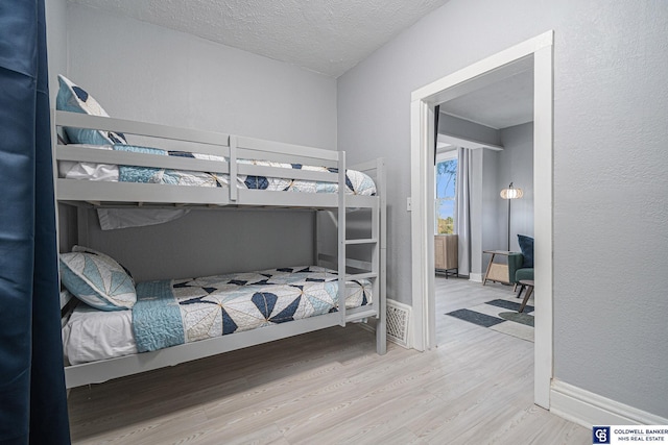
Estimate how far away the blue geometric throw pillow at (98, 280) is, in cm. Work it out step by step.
Endpoints: (60, 280), (133, 281)
Actual size ≈ 34.7 cm
Size in pixels = √((133 − 60)² + (281 − 280)²) = 73 px
Focal length ≈ 310 px
Distance = focal length × actual size ÷ size in pixels = 310 × 34.7 ÷ 73 = 147.4 cm
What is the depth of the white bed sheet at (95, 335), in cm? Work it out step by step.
Endpoints: (62, 336), (133, 336)
Actual size ≈ 31.9 cm
Size in pixels = 133 − 62 = 71 px
Distance = focal length × actual size ÷ size in pixels = 310 × 31.9 ÷ 71 = 139.3 cm
